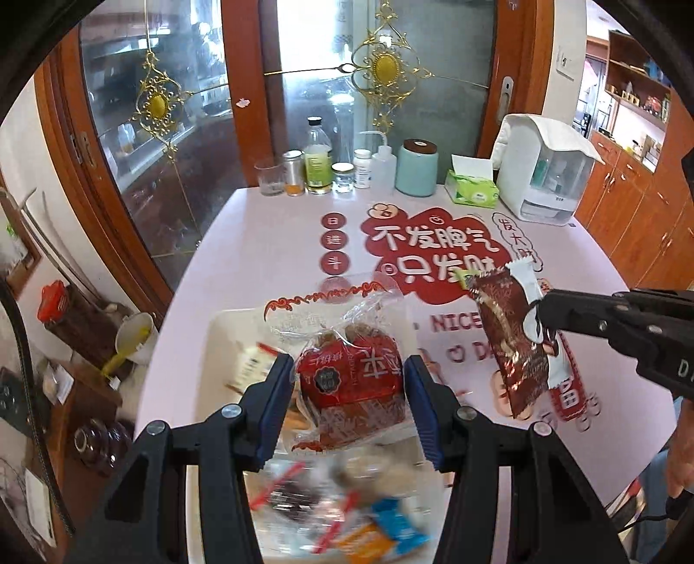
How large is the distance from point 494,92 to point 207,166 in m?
0.845

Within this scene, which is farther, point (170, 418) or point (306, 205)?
point (306, 205)

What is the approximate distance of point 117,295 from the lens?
3.117ft

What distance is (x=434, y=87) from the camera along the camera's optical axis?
0.499 meters

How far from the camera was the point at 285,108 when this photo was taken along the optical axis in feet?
1.780

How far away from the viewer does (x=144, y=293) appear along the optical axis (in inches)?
38.44

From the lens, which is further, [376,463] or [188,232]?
[188,232]

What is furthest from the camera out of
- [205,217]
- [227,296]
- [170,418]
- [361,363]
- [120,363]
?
[120,363]

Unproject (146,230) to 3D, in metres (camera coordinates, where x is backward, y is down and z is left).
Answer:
(-0.800, -0.247, 0.765)

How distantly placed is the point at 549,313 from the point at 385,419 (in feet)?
0.338

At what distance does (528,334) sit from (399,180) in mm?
586

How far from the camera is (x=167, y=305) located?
1.120 meters

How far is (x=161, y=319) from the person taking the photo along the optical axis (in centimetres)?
111.3

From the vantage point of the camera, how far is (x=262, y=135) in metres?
0.570

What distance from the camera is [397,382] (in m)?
0.109

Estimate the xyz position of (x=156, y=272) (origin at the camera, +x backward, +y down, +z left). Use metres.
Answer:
(-0.951, -0.096, 0.820)

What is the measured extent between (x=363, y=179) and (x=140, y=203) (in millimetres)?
785

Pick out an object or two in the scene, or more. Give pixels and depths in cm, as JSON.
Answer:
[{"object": "teal canister", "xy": [416, 167], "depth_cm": 56.8}, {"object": "white bin", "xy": [217, 347], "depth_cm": 29.4}, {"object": "red label", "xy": [348, 382], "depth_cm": 10.5}, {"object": "green tissue box", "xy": [472, 191], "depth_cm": 57.9}, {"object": "white appliance", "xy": [541, 174], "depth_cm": 47.5}]
